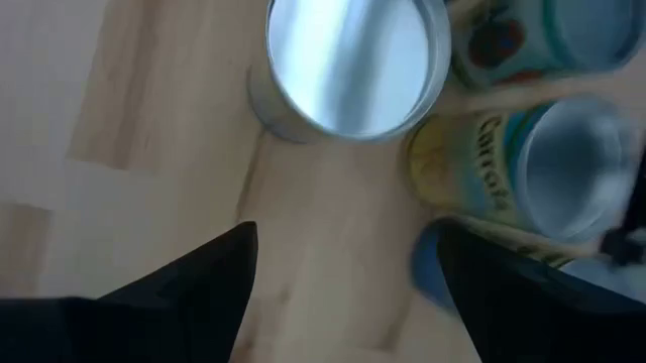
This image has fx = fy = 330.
distance from camera to the can @ (348, 71)? -> 11.1 centimeters
To get the tool pointing straight at the can @ (348, 71), which way do I go and by how much? -> 0.2 centimeters to the left and 5.4 centimeters up
